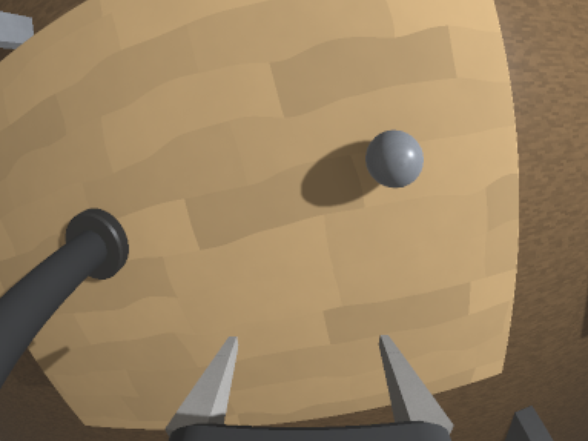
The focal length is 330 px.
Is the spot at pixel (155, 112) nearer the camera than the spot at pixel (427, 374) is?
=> Yes.
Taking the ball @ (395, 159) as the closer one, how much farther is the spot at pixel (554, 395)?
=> Around 56.9 in.
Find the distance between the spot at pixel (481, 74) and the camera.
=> Around 11.9 in.
